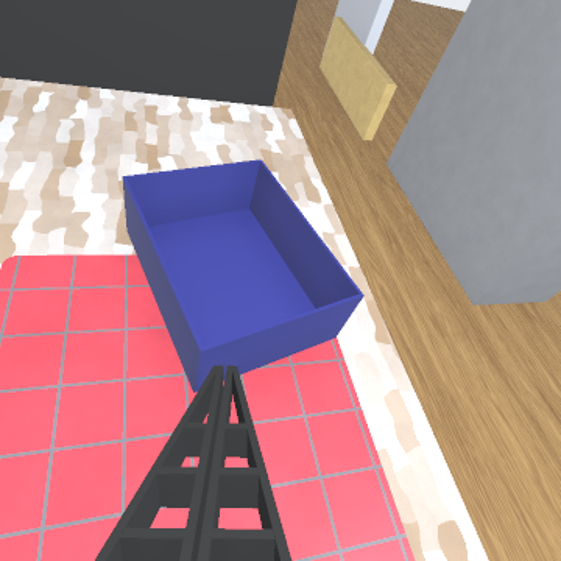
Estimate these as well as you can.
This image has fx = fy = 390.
The lateral offset of the spot at x=259, y=175 from the gripper fingertips is 1 cm right.
Lining up the fingers on the spot at x=265, y=419 means moving them 1 cm right and 14 cm down.
Projected onto the approach axis, the distance from the fingertips to the spot at x=265, y=419 comes to 15 cm.
In the left-right direction, the spot at x=11, y=243 is displaced from the claw by 23 cm left.
Relative to where the jaws point in the wrist view, the spot at x=259, y=175 is 4 cm up.
Measured along the approach axis, the fingertips are short of the bin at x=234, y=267 by 28 cm.
The approach depth from the fingertips to the spot at x=11, y=243 is about 26 cm.
